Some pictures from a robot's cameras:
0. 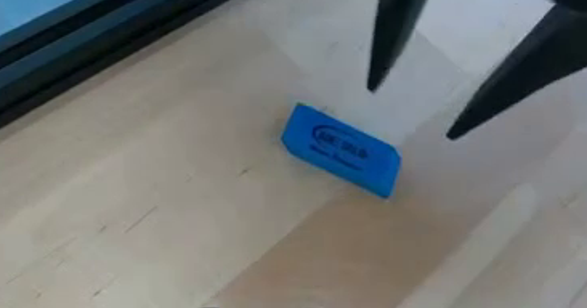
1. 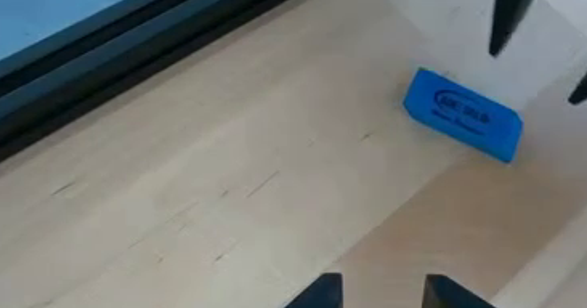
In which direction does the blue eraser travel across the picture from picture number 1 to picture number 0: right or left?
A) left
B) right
A
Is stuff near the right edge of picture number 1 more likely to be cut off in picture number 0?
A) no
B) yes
A
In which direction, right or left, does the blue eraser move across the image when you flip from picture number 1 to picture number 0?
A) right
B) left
B
